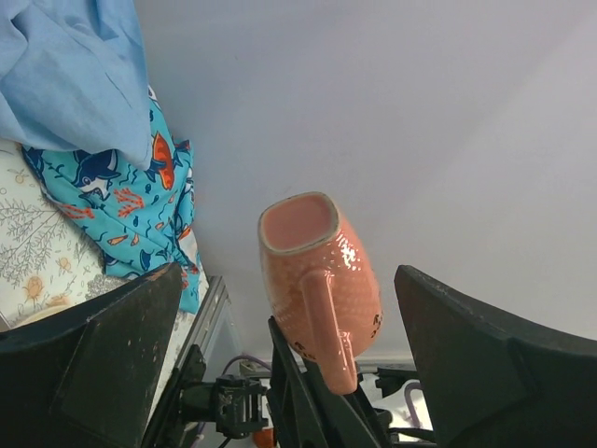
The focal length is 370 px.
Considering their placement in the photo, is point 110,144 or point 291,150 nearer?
point 110,144

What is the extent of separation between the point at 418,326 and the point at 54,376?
104 mm

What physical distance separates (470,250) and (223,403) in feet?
1.787

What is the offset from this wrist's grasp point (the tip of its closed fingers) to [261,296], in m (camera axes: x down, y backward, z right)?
(0.145, -0.721, -0.069)

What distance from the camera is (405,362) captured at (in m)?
0.926

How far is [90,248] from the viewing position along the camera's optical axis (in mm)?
441

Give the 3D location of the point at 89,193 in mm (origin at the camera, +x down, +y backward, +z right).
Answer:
(-37, -398, -222)

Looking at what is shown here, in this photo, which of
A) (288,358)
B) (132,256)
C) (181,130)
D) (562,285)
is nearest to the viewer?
(288,358)

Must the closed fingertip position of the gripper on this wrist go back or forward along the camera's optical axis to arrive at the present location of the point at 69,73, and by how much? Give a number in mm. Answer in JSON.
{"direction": "forward", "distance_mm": 172}

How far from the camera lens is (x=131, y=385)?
0.105 metres

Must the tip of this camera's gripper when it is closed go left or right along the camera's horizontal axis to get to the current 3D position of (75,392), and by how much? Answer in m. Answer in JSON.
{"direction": "left", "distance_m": 0.045}

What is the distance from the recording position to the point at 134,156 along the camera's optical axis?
0.381 m

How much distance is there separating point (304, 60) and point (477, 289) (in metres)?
0.586

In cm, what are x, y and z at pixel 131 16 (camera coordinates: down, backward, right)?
(-28.5, -48.8, -21.5)

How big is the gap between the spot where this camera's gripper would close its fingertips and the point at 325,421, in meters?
0.133

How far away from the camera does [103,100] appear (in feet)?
1.143

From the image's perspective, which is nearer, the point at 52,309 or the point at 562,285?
the point at 52,309

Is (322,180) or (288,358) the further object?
(322,180)

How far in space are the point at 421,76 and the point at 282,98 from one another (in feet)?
0.749

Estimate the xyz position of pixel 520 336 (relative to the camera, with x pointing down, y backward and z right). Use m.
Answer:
(0.023, -0.076, 0.048)

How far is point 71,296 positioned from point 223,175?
0.372 metres

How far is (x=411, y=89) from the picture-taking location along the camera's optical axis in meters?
0.589

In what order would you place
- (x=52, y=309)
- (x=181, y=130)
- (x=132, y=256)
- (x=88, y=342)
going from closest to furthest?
(x=88, y=342) → (x=52, y=309) → (x=132, y=256) → (x=181, y=130)

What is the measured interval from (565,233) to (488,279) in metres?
0.164

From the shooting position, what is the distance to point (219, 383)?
58.8cm

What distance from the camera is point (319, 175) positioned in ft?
2.269

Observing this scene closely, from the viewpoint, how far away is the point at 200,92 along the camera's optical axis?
24.87 inches
